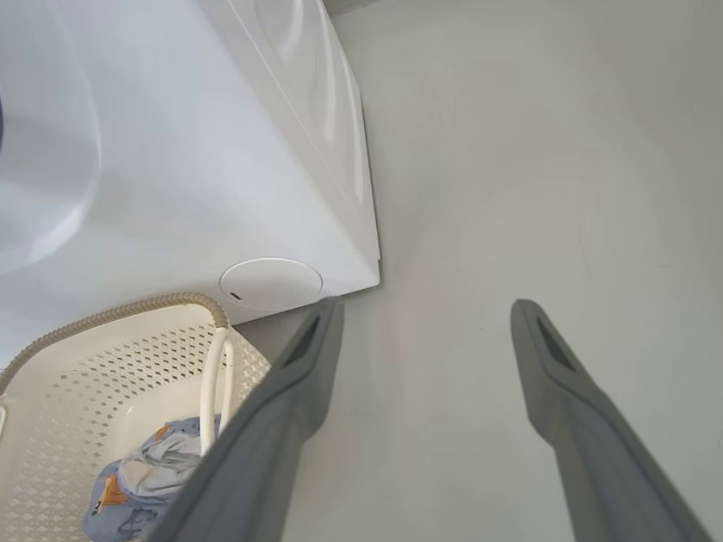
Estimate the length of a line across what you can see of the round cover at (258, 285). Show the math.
Physical size ≈ 10.4 cm
Edges: (219, 285), (322, 285)
Size in pixels = 322 - 219 = 103 px
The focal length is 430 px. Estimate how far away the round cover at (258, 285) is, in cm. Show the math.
Depth = focal length × physical size / size in pixels = 430 × 10.4 / 103 = 43.4 cm
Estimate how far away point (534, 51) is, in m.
0.675
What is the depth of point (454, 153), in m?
0.595
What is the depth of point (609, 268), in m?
0.437
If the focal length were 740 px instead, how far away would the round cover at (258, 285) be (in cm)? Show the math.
Depth = focal length × physical size / size in pixels = 740 × 10.4 / 103 = 74.7 cm
